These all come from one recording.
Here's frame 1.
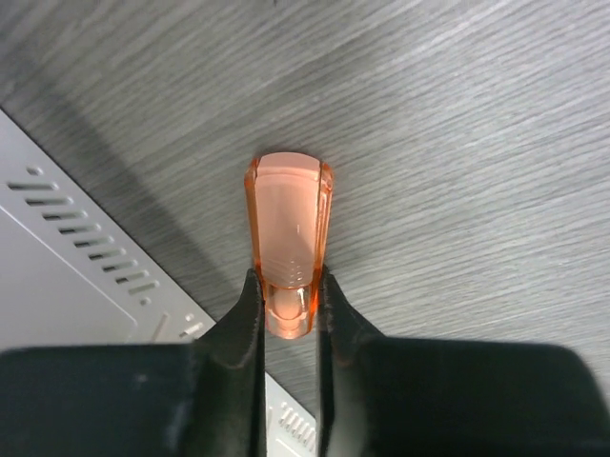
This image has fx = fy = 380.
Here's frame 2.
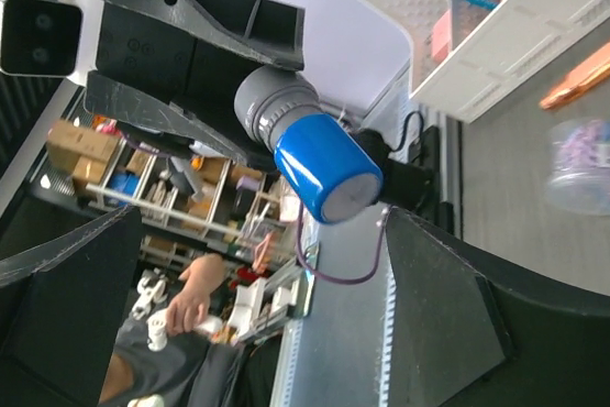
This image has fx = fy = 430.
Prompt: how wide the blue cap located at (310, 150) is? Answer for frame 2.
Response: Around 1.0 in, I'd say.

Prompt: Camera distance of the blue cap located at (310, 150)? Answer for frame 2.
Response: The blue cap located at (310, 150) sits about 5.5 in away.

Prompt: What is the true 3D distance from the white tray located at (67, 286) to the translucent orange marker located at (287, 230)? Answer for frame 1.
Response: My estimate is 2.9 in.

